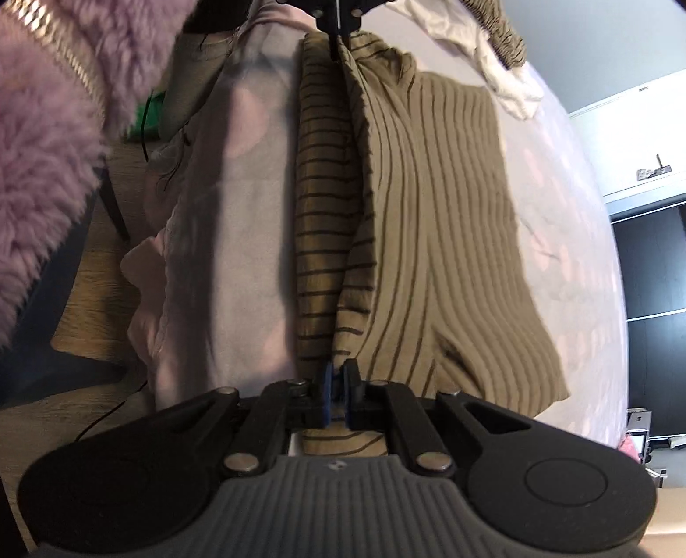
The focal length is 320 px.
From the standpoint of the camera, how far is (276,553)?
3.4 centimetres

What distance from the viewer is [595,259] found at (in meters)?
0.781

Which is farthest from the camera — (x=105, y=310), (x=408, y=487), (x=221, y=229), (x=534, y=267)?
(x=105, y=310)

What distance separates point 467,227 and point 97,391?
0.718 meters

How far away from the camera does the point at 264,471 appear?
5.4cm

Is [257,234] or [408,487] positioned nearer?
[408,487]

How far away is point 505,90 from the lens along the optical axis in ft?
1.554

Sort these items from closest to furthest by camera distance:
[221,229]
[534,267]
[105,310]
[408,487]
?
1. [408,487]
2. [221,229]
3. [534,267]
4. [105,310]

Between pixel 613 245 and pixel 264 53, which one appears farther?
pixel 613 245

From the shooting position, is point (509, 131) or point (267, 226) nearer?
point (267, 226)

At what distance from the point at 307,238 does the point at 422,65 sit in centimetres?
33.6

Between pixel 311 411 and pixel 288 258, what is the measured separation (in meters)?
0.118

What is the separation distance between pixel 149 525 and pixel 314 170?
194mm

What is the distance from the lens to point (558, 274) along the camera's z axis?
496 millimetres

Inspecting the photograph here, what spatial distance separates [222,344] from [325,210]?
0.096 meters

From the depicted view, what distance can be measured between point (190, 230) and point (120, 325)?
51.3 cm

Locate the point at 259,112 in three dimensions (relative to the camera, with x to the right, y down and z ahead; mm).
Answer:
(-59, -118, 208)

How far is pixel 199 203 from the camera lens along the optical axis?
196 millimetres

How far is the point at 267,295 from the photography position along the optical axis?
185 mm

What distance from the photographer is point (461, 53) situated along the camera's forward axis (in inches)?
17.64

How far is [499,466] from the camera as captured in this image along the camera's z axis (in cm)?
5.1

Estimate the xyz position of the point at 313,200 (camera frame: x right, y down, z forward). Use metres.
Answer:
(-0.017, -0.047, 0.192)

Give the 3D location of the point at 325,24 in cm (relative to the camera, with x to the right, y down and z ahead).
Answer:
(-1.2, -19.1, 19.2)
